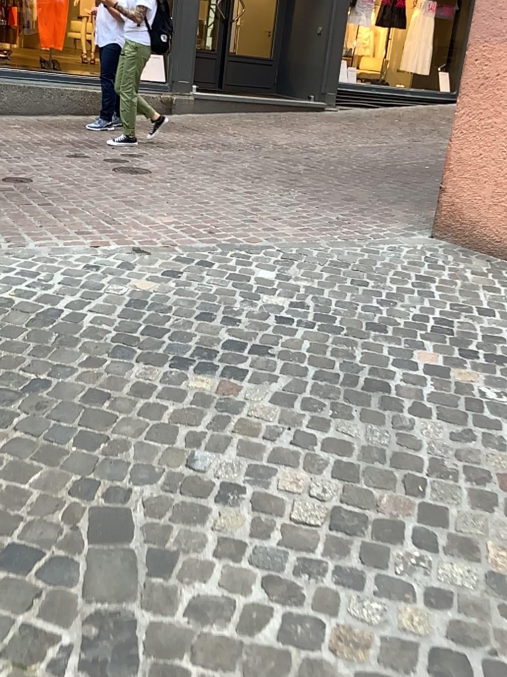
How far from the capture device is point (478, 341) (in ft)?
10.9

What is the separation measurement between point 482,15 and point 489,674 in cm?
349

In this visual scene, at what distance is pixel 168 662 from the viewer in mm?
1752

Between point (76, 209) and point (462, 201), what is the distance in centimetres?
215

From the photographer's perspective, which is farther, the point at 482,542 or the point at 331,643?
the point at 482,542

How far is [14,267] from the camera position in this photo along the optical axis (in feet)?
11.6

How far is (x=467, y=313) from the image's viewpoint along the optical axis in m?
3.58

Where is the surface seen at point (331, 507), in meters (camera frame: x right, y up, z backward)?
(0.21, -0.45, -2.26)

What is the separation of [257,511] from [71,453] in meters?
0.56

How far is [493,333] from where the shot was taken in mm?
3408

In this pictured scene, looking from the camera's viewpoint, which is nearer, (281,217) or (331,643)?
(331,643)

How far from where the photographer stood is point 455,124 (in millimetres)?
4415

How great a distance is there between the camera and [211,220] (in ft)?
15.0

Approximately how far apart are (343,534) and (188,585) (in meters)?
0.44

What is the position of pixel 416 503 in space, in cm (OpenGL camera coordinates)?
(45, -45, -231)

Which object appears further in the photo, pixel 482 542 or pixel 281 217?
pixel 281 217

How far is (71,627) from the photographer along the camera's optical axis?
71.3 inches

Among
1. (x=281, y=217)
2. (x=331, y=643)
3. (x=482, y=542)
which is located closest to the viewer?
(x=331, y=643)

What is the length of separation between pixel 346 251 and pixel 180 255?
88 centimetres

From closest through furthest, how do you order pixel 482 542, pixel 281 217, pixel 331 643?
pixel 331 643, pixel 482 542, pixel 281 217

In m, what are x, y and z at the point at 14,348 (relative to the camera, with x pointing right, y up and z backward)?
(-0.83, -0.03, -2.87)

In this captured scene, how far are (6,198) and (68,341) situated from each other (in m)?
2.09

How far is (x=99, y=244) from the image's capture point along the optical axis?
402 cm
